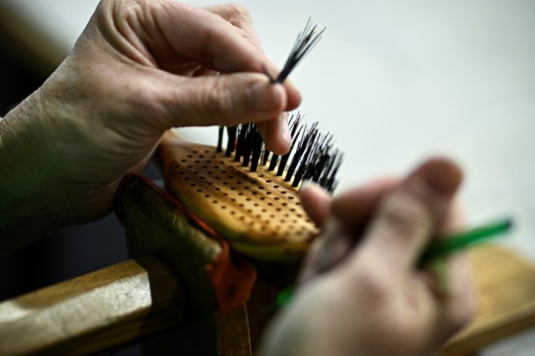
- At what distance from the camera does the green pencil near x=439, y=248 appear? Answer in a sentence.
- The distance between the lens and the green pencil near x=439, y=248 is 33.1 cm.
